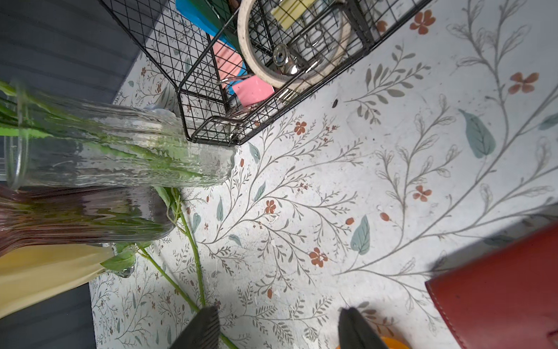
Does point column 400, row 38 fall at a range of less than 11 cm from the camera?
No.
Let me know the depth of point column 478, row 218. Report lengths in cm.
Approximately 17 cm.
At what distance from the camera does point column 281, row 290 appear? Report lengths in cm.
Approximately 27 cm.
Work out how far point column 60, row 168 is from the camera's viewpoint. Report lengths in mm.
Approximately 184 mm.
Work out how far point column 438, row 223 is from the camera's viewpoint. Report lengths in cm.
Approximately 18 cm.
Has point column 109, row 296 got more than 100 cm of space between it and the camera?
No.
